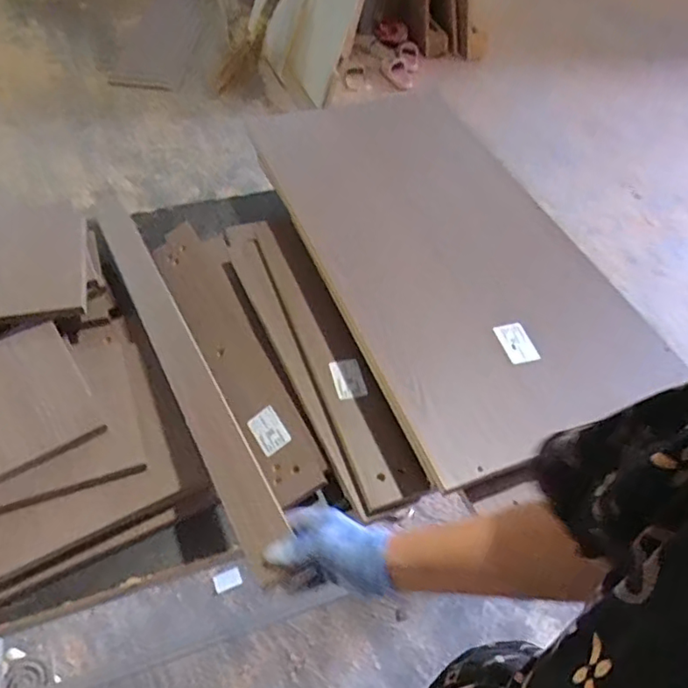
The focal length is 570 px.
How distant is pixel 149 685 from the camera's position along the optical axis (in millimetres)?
1065

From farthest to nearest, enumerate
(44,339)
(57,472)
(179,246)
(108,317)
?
(179,246)
(108,317)
(44,339)
(57,472)

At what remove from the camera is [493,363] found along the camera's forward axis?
0.691 meters

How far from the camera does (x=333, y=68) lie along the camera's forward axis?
1861 mm

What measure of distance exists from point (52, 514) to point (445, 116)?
787 mm

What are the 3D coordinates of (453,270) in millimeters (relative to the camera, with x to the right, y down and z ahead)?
(144, -97, 740)

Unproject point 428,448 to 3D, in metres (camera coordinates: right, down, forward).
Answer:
(0.092, 0.114, 0.616)

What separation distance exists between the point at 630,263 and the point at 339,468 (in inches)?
47.04

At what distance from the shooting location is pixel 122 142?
1.910m

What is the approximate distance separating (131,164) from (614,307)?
1588mm

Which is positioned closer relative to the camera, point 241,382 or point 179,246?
point 241,382

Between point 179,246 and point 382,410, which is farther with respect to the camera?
point 179,246

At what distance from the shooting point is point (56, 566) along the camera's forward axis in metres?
0.620

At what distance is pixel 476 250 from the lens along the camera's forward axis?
0.765 metres

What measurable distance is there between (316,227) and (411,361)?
0.248m

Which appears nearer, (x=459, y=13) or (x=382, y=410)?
(x=382, y=410)

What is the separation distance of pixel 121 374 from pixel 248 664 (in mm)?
718

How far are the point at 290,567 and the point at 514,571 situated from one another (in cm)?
19.3

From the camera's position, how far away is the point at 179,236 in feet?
2.987

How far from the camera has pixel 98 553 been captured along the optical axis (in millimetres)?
637

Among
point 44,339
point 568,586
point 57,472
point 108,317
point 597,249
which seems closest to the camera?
point 568,586

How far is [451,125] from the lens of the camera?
896 millimetres

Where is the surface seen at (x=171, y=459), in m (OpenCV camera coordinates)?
(-0.203, 0.135, 0.665)
